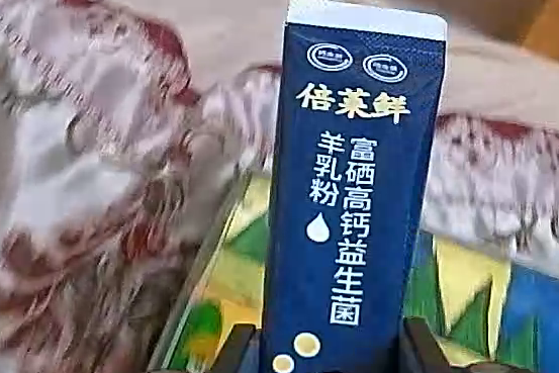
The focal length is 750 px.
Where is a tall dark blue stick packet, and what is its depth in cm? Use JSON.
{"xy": [359, 94], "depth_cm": 12.3}
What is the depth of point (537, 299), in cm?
45.0
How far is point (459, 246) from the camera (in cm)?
45.1
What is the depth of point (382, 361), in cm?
13.3
